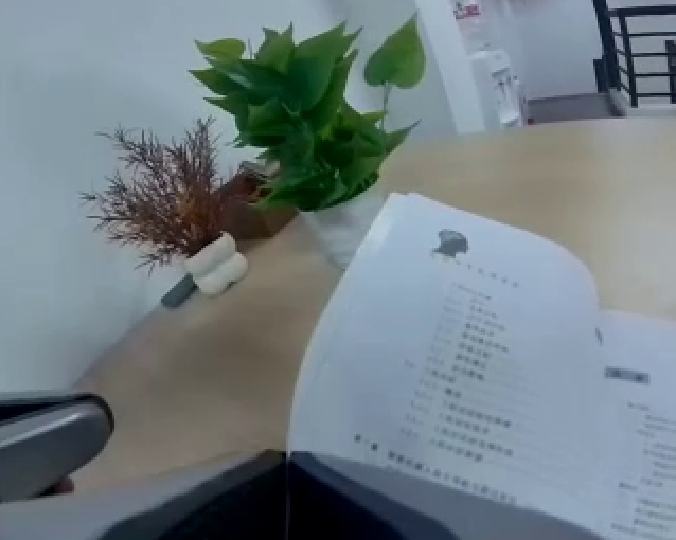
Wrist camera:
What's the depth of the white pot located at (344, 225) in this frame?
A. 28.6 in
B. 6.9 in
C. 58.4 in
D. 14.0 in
D
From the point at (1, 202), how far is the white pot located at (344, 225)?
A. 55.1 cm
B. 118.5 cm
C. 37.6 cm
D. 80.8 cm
A
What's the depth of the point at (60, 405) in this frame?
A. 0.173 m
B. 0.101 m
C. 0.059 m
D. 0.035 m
B
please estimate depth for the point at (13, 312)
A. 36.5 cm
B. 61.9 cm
A
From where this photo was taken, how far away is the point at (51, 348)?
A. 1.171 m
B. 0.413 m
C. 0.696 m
B
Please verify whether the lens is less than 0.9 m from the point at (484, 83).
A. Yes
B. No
B
